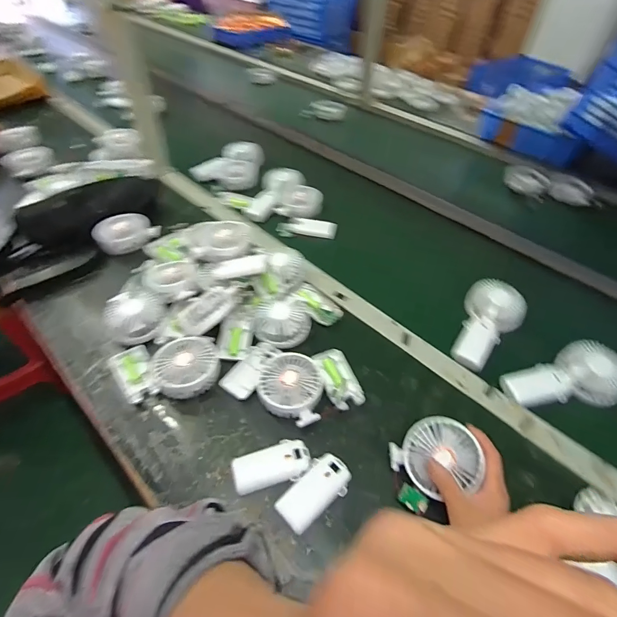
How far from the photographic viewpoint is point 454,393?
55.9 centimetres

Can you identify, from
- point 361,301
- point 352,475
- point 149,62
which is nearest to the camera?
point 352,475

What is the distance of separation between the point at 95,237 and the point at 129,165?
30.3cm

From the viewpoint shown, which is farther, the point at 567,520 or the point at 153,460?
the point at 153,460

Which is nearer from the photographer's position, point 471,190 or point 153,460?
point 153,460

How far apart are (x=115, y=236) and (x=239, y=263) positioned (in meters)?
0.299

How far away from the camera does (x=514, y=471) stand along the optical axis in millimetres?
487

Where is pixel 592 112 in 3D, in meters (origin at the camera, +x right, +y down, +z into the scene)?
(0.767, -0.529, 0.993)

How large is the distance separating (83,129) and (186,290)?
1321 mm

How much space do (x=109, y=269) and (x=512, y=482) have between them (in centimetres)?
79.2

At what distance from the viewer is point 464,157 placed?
1.096 m

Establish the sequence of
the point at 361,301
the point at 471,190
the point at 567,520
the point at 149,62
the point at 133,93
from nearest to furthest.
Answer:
the point at 567,520 < the point at 361,301 < the point at 133,93 < the point at 471,190 < the point at 149,62

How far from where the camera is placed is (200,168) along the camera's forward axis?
97.8 centimetres

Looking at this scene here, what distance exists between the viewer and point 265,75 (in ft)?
5.041

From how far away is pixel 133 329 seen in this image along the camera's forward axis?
598 mm

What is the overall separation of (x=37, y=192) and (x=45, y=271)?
31.8cm

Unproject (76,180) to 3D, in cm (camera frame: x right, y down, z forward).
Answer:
(-57.5, -31.7, 94.5)

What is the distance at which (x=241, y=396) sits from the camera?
539 millimetres

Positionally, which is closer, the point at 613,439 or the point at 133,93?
the point at 613,439

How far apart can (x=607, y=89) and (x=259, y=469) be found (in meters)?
1.237

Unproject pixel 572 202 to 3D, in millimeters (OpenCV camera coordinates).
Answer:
(696, -279, 971)

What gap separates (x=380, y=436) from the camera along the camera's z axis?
0.501 meters

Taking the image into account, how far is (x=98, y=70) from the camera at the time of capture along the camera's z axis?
1688 millimetres
